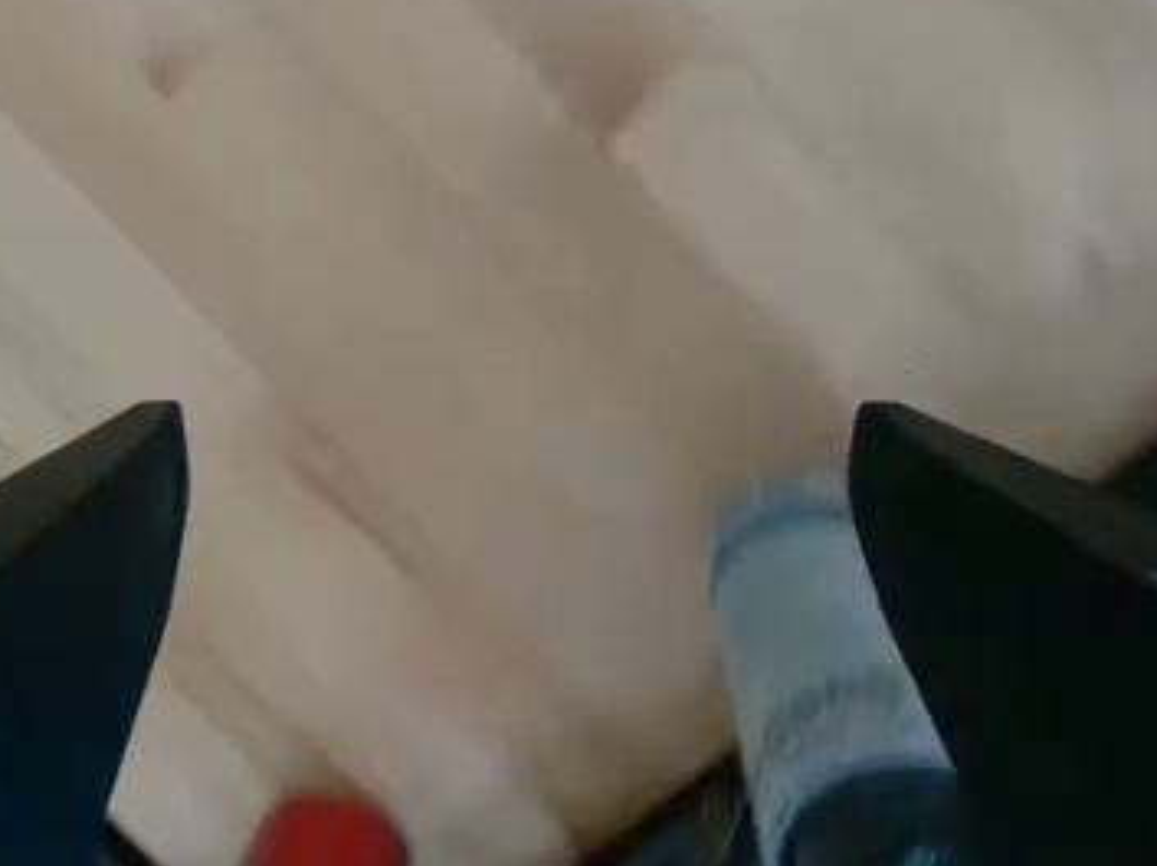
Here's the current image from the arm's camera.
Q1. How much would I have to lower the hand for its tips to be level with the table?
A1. 9.6 inches

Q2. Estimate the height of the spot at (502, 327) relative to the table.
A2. 0.0 inches

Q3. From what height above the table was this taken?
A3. 13.7 inches

